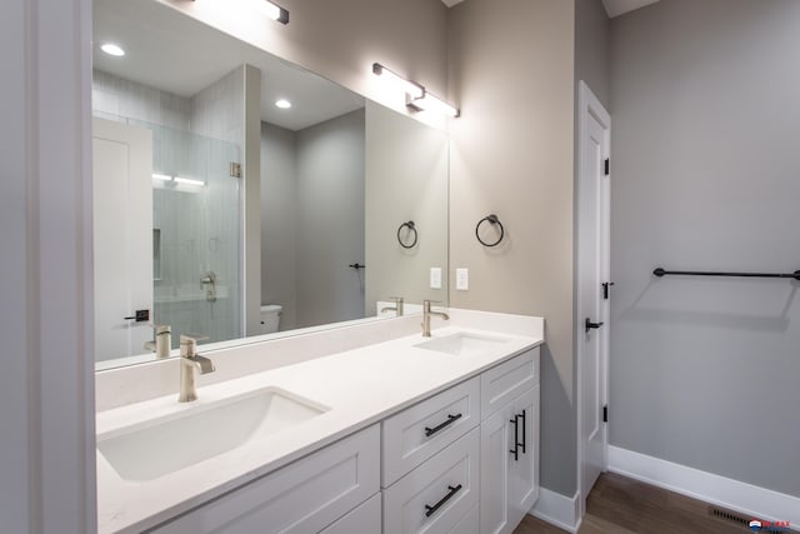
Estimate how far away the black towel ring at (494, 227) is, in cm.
200.4
